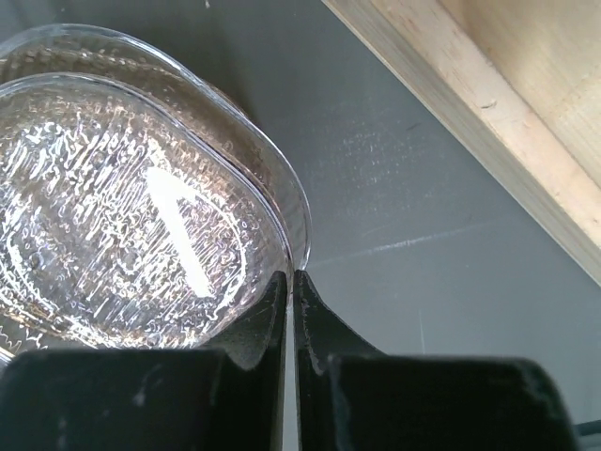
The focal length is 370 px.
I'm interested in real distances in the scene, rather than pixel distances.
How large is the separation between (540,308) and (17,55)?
0.998 feet

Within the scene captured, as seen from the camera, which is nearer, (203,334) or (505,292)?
(203,334)

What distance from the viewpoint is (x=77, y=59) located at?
0.448ft

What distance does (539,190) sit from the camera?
0.163 meters

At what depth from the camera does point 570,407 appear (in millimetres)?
271

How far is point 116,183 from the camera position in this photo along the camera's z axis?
0.148 metres

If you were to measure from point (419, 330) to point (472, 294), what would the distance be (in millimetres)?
41

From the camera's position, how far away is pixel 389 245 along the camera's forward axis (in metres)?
0.218

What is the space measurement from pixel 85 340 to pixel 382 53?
7.48 inches

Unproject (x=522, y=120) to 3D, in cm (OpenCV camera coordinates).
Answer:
(8.8, -4.3, 14.4)

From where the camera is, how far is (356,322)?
0.237m

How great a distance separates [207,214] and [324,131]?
0.080 meters

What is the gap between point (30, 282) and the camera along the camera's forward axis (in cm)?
15.5

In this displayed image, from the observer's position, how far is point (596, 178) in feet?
0.662

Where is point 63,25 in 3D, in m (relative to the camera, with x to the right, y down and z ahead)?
(-0.109, -0.094, 0.168)

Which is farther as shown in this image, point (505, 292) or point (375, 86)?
point (505, 292)

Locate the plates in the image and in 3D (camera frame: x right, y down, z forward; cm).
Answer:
(141, 216), at (-6.6, -0.5, 15.2)

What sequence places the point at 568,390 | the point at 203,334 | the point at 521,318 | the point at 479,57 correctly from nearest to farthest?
1. the point at 479,57
2. the point at 203,334
3. the point at 521,318
4. the point at 568,390
